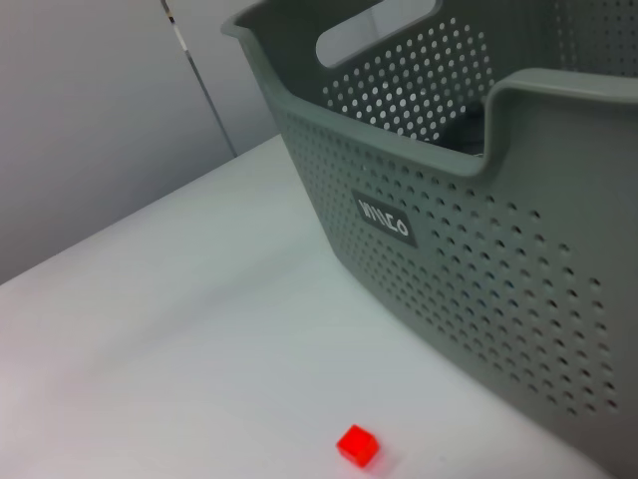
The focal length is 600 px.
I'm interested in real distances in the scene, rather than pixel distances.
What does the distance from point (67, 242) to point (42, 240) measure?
0.030m

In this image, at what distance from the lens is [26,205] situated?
0.772 m

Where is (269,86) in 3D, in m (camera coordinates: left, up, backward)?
(0.031, 0.090, -0.346)

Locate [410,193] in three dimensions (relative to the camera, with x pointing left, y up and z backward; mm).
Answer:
(-38, 22, -267)

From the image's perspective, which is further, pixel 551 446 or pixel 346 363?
pixel 346 363

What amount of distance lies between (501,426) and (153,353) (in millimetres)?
272

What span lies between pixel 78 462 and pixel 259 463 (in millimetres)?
137

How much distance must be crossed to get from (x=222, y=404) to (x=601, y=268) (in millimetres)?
272

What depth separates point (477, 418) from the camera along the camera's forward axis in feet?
1.049

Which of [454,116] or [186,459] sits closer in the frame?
[186,459]

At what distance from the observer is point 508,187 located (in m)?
0.204

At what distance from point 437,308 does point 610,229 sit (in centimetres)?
14.8

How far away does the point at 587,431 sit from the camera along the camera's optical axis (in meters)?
0.264

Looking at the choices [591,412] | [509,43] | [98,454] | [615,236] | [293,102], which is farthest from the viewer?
[509,43]

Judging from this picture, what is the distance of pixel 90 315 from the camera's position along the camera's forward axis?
546 mm

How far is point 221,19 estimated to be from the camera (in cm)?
78.5

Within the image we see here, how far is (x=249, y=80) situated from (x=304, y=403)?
567 millimetres

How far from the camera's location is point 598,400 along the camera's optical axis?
0.240m

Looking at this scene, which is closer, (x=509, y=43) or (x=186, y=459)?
(x=186, y=459)

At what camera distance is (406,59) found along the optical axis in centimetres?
47.7

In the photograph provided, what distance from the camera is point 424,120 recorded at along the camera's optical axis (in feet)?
1.650

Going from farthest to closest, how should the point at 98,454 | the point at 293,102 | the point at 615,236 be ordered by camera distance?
the point at 98,454 → the point at 293,102 → the point at 615,236

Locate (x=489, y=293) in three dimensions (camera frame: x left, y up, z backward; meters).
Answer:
(-0.071, -0.022, -0.261)
